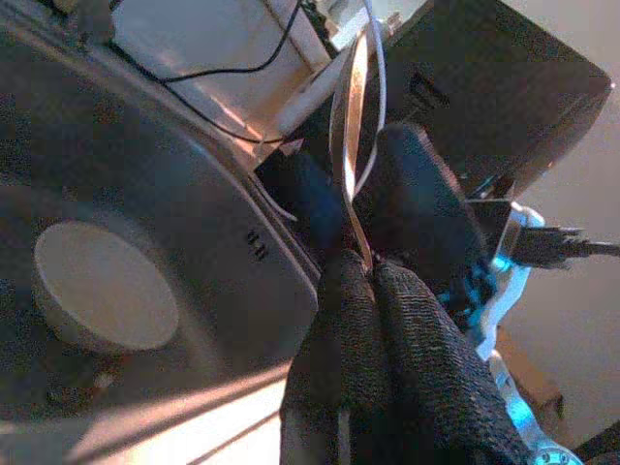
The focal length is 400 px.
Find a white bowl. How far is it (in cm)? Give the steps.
Position in the image: (101, 285)
Edge pixels: (34, 268), (178, 316)
Apparent span = √((178 − 34)² + (316 − 268)²) = 152 px
Actual span ≈ 15.2 cm
Distance = focal length × actual span ÷ apparent span = 400 × 15.2 ÷ 152 = 40.0 cm
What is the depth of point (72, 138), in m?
0.44
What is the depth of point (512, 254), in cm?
18.2
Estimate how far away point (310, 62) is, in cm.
64.2
